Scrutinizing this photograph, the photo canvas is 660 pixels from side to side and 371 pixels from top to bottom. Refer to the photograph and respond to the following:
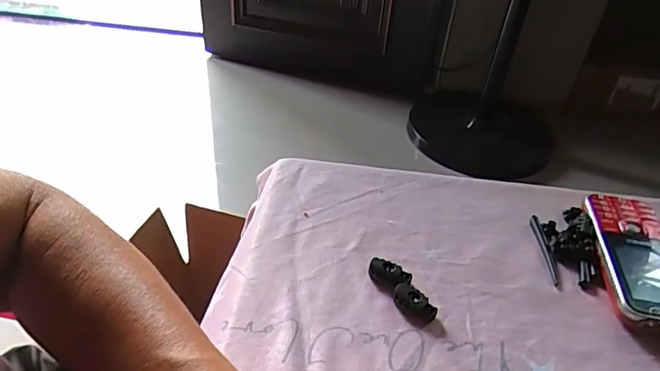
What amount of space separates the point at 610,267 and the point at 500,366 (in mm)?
118

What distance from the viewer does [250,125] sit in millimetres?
1397

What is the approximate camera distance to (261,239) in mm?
347

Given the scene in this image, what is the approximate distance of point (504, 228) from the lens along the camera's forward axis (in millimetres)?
378

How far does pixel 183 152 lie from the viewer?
1589 mm

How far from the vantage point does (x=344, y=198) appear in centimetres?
39.0

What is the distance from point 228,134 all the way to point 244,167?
0.109m

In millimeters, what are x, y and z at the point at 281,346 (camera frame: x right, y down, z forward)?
(-28, 93, 283)

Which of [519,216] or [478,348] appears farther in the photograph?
[519,216]

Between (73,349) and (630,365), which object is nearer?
(73,349)

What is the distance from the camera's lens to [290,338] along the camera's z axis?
289 mm

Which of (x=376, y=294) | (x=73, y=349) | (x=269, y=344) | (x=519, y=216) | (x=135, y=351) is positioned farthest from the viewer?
(x=519, y=216)

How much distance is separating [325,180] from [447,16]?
1763mm

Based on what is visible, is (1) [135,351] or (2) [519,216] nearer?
(1) [135,351]

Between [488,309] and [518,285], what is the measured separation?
0.033 metres

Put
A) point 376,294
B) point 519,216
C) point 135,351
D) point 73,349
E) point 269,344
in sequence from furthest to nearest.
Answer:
point 519,216
point 376,294
point 269,344
point 73,349
point 135,351

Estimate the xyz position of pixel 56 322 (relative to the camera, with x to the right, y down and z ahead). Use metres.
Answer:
(-0.138, 0.069, 0.249)

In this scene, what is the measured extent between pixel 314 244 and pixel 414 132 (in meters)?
1.134

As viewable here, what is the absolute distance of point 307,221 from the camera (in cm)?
36.6

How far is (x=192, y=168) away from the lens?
1.529 m

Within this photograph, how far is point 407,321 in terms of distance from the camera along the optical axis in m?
0.304

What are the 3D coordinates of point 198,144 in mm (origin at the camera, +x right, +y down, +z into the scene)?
(-410, -128, 1533)
